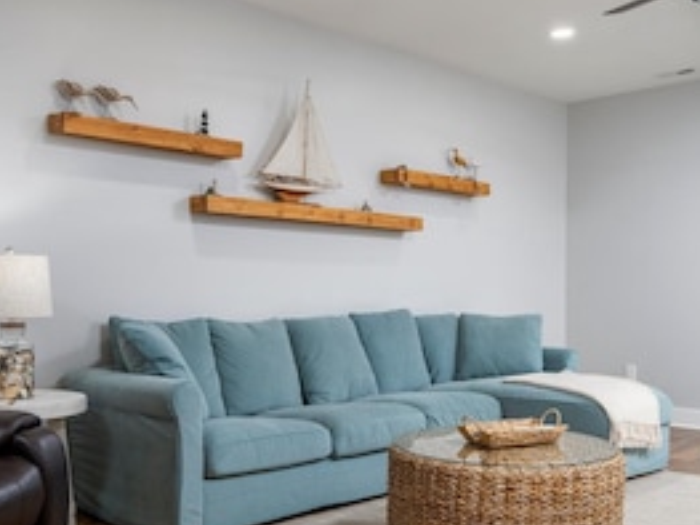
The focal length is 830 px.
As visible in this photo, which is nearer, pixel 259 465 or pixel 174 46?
pixel 259 465

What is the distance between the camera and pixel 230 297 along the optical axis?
464cm

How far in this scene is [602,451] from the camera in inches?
122

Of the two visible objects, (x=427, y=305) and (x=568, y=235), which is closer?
(x=427, y=305)

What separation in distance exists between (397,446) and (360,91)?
9.69 ft

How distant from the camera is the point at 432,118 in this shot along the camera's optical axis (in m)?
6.00

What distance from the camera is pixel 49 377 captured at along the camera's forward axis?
382 cm

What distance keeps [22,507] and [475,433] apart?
158 cm

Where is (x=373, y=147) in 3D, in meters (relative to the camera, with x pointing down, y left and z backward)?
(-0.75, -0.15, -5.53)

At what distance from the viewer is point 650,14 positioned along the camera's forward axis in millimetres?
4988

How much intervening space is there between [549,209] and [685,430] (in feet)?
6.85

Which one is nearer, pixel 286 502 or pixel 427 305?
pixel 286 502

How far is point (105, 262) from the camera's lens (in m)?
4.07

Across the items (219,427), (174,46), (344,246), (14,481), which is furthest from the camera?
(344,246)

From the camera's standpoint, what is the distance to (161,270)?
431cm

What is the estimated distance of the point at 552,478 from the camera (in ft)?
9.04

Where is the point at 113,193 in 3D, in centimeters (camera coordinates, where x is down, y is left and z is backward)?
(-34, 119, -411)

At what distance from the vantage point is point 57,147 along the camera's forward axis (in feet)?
12.7

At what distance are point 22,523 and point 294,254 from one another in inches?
109

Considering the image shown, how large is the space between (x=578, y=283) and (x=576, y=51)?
7.28 feet

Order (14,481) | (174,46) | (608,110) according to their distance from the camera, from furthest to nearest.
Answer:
(608,110)
(174,46)
(14,481)

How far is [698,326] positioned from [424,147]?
258 centimetres

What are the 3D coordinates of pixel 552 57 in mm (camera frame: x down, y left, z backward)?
(-1422, -1402, -5922)
